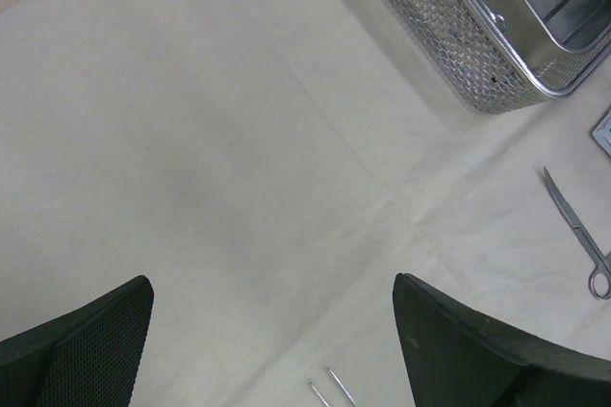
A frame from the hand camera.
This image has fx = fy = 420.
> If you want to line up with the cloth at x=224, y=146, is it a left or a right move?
left
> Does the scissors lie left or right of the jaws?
right
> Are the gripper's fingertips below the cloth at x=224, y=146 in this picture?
Yes
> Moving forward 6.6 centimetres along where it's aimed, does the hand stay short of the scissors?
Yes
